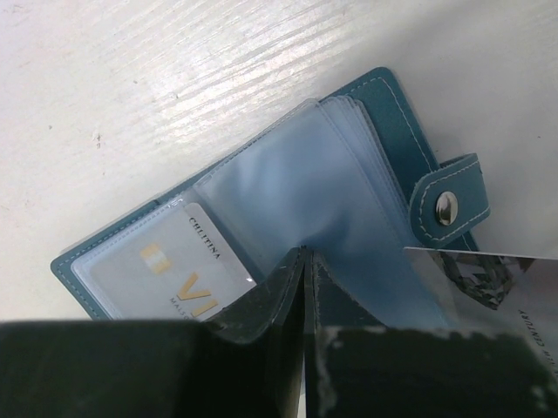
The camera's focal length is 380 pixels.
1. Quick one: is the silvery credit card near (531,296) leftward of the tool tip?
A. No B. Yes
A
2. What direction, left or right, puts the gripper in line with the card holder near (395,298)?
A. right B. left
A
